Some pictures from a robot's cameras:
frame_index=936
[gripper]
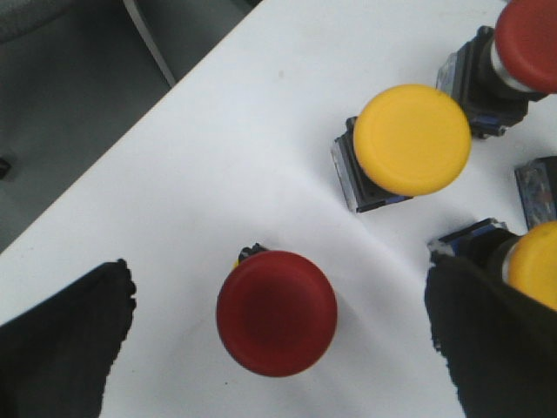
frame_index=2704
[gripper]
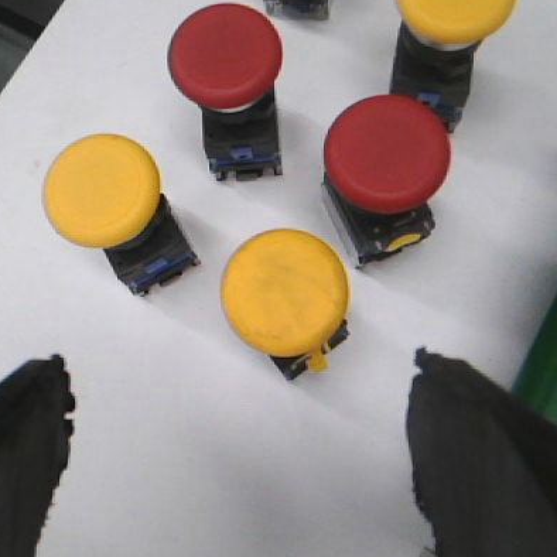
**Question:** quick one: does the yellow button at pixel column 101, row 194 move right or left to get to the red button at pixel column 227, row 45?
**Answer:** right

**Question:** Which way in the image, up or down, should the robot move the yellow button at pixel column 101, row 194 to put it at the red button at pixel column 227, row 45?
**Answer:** up

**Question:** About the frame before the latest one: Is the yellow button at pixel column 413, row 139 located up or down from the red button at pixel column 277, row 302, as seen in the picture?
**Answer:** up

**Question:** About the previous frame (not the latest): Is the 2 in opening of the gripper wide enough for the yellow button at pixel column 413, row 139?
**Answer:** Yes

